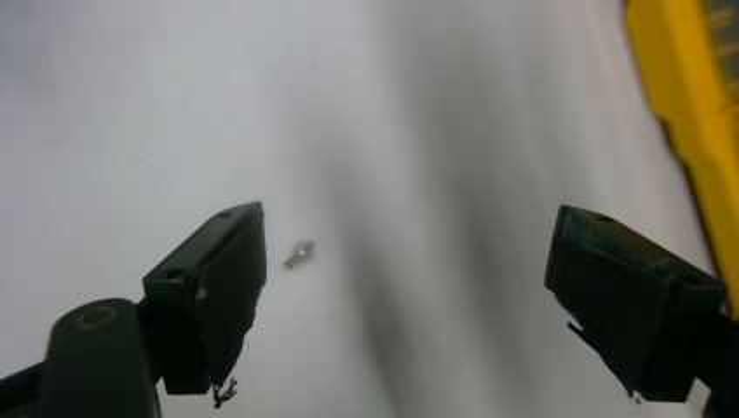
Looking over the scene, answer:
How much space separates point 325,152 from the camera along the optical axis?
17.3cm

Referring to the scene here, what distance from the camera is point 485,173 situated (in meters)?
0.182

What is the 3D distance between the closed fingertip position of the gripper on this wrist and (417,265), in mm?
71

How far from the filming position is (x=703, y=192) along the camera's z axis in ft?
0.595

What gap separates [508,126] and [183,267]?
0.161 m

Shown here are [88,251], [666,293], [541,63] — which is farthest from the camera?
[541,63]

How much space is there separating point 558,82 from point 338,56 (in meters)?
0.108

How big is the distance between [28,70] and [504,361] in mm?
250

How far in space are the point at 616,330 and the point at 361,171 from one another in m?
0.121

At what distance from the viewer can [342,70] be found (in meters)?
0.174

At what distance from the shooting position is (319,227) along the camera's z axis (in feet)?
0.569

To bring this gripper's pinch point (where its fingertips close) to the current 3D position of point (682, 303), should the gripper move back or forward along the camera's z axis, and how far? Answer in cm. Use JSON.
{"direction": "back", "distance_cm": 5.0}

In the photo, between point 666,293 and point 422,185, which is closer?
point 666,293

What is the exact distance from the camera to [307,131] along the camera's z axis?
6.78 inches

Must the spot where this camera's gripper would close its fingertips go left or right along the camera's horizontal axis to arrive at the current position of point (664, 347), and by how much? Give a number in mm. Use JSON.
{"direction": "right", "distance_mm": 43}

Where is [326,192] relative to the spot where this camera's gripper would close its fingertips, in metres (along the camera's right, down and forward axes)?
(-0.028, -0.014, 0.061)

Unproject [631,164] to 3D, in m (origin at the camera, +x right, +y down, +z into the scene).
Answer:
(0.133, -0.022, 0.190)

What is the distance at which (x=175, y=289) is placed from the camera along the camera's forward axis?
0.063 meters

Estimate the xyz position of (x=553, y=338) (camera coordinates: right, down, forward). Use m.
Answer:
(0.092, 0.065, 0.187)

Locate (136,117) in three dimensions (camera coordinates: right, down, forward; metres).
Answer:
(-0.101, -0.040, 0.164)

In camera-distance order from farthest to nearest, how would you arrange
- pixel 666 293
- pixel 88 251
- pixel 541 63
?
1. pixel 541 63
2. pixel 88 251
3. pixel 666 293

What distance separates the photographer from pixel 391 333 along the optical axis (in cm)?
17.8

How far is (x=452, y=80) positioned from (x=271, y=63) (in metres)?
0.084

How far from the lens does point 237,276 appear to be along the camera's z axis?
0.266ft

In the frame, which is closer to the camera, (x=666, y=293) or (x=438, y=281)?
(x=666, y=293)

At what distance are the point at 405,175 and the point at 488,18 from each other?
0.086m

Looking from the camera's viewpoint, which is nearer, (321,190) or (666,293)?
(666,293)
